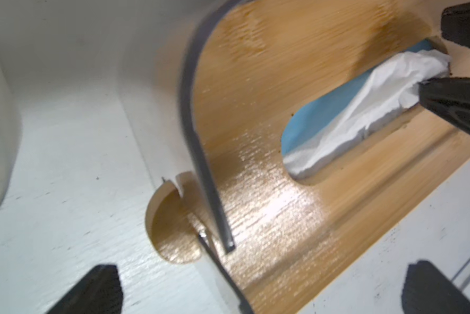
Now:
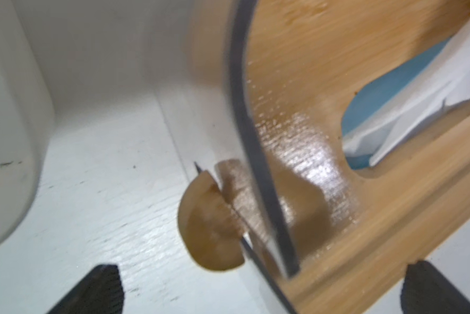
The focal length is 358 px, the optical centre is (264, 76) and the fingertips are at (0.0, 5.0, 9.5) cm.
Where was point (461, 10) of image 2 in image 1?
[381, 46]
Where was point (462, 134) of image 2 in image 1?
[388, 148]
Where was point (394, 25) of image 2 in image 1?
[323, 60]
